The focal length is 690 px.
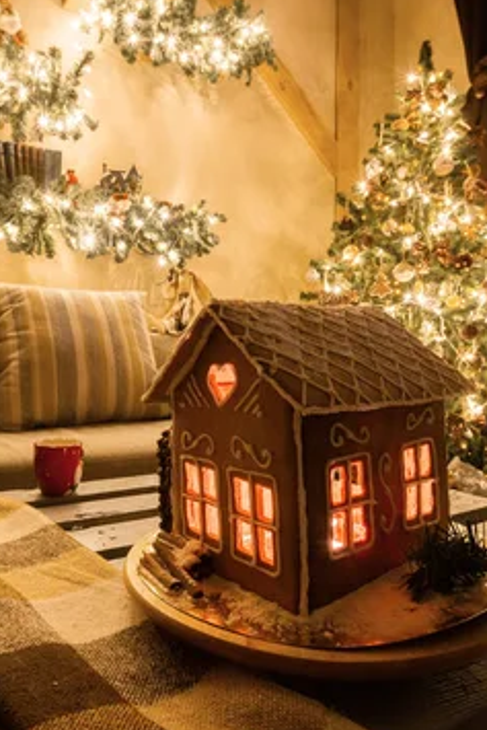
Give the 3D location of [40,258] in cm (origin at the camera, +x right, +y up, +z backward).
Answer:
(-80, 42, -267)

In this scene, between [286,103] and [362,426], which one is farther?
[286,103]

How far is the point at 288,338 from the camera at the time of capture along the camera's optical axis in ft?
2.22

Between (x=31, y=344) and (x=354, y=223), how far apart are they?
1563 mm

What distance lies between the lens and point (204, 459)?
74 cm

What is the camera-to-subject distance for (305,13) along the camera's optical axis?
3582 millimetres

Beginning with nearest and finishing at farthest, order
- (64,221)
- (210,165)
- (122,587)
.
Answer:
(122,587)
(64,221)
(210,165)

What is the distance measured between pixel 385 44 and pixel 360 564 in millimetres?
3750

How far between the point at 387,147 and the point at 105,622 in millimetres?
2590

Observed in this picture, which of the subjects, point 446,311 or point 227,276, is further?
point 227,276

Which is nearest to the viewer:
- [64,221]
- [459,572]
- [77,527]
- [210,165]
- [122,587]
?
[459,572]

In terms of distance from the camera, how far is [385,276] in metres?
2.82

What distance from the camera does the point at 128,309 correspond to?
2.28 meters

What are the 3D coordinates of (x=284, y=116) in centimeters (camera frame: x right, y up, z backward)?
(20, 123, -347)

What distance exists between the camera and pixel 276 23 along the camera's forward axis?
346 centimetres

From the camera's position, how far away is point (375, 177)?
2.91m

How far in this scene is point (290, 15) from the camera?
3.52 metres

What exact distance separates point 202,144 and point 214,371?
2634 mm

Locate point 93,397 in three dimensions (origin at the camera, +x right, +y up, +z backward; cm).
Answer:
(-45, -10, -203)

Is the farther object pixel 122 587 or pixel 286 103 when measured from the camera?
pixel 286 103

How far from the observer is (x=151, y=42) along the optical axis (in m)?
2.83

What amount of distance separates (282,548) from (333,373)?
17 centimetres

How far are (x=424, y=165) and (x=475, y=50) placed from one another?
78 centimetres
